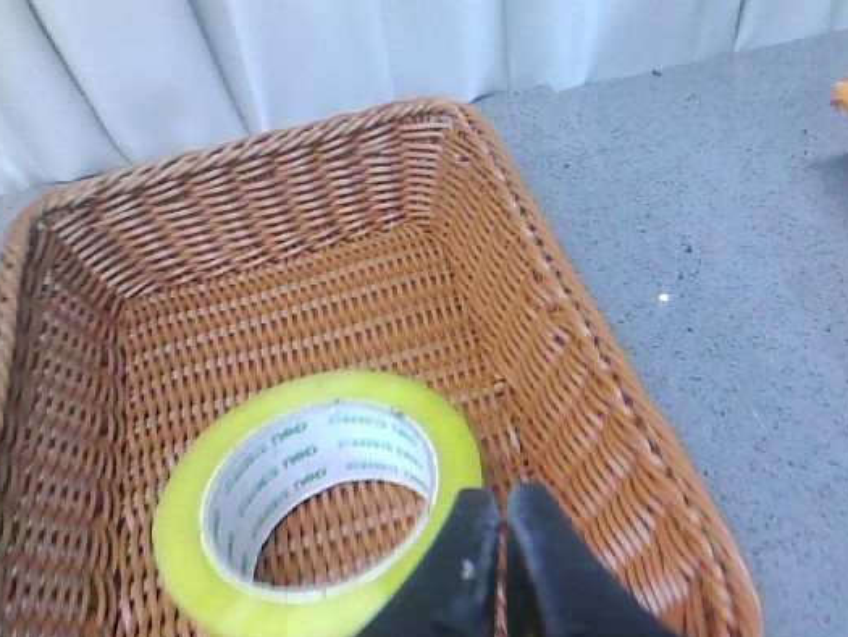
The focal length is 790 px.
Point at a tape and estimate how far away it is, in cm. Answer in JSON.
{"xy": [320, 432], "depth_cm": 30.4}
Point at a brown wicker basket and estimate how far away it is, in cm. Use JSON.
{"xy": [377, 238], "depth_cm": 43.8}
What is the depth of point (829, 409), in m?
0.35
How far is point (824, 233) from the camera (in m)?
0.43
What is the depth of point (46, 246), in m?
0.39
